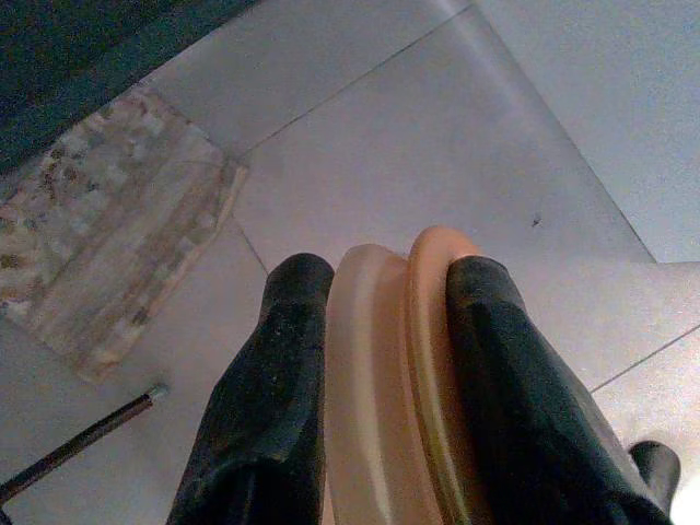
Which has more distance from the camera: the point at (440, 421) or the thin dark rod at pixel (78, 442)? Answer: thin dark rod at pixel (78, 442)
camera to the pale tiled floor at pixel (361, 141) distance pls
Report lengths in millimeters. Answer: 686
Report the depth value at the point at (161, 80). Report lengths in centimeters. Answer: 70.1
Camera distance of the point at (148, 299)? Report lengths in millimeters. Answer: 694
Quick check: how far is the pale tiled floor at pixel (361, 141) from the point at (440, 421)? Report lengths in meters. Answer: 0.656
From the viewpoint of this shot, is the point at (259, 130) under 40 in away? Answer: Yes
